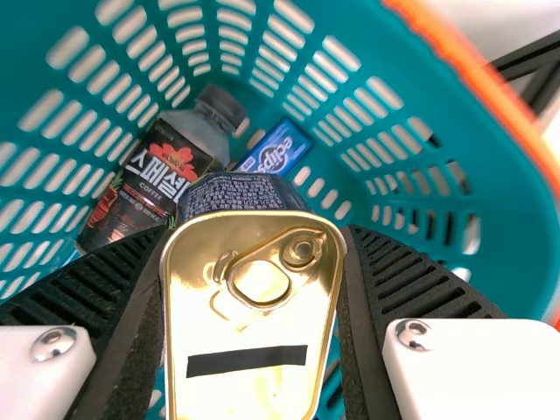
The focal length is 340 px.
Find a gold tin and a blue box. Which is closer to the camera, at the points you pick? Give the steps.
Gold tin: at (251, 276), depth ≈ 10.7 cm
Blue box: at (284, 144), depth ≈ 29.9 cm
Compare the depths: 10.7 < 29.9
Closer: gold tin
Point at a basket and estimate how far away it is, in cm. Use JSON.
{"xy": [429, 157], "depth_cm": 21.0}
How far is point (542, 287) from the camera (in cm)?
15.3
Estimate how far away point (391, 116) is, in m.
0.206
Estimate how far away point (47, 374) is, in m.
0.060
